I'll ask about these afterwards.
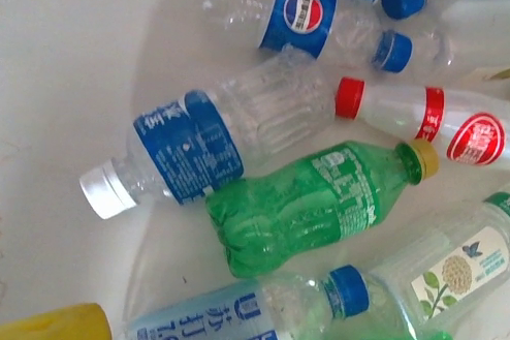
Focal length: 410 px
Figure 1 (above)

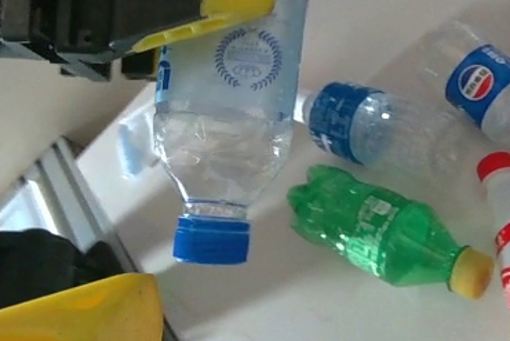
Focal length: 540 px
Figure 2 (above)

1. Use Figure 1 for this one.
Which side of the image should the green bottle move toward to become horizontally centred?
left
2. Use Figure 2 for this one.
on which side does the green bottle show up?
right
